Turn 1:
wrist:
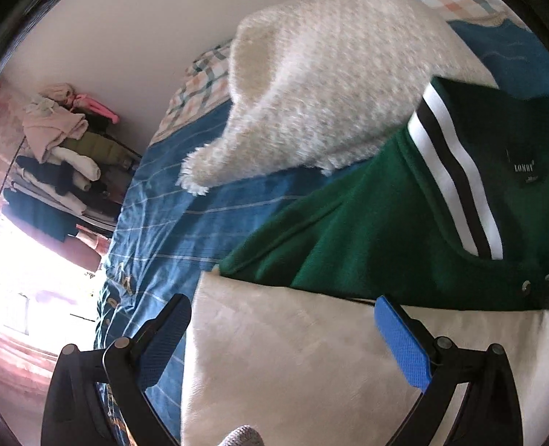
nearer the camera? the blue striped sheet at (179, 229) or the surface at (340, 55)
The surface at (340, 55).

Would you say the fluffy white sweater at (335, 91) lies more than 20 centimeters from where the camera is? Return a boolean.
False

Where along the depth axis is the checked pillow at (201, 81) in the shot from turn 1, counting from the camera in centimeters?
About 59.6 centimeters.

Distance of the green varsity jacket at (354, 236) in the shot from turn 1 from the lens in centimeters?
About 14.0 centimeters.

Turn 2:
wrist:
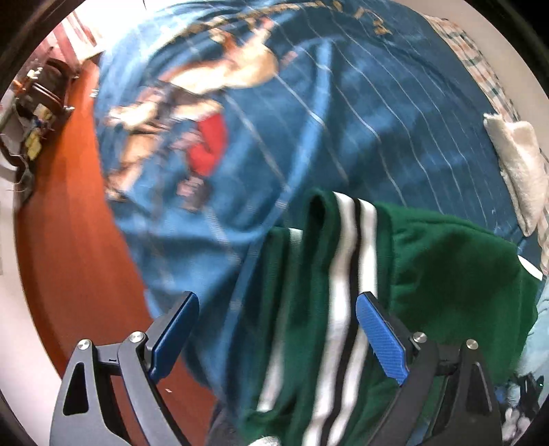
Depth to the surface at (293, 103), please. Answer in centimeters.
About 18.8 centimeters.

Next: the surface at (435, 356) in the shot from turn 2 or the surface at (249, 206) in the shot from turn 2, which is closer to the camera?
The surface at (435, 356) in the shot from turn 2.

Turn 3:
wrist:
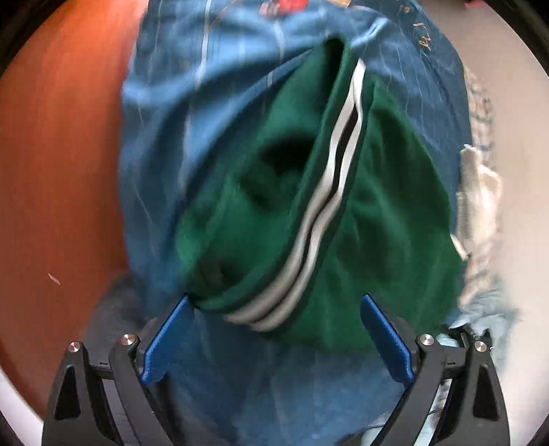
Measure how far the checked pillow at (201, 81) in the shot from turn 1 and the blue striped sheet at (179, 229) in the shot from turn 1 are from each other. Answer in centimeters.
About 56.4 centimeters.

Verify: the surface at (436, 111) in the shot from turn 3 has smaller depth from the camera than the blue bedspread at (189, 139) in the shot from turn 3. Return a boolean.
False

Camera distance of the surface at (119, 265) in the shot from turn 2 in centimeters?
About 59.8 centimeters.

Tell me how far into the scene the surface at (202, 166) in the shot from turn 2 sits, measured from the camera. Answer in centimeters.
About 17.0 centimeters.

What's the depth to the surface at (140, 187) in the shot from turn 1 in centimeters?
About 49.6 centimeters.

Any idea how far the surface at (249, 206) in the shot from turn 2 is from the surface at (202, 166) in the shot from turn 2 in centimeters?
About 5.7 centimeters.

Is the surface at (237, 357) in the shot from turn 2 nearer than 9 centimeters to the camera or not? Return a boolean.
False

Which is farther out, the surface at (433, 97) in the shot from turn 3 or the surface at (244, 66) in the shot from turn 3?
The surface at (433, 97) in the shot from turn 3.

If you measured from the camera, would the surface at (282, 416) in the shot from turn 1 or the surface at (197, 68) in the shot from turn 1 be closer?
The surface at (282, 416) in the shot from turn 1.

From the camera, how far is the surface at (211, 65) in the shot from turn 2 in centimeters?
About 18.2 centimeters.

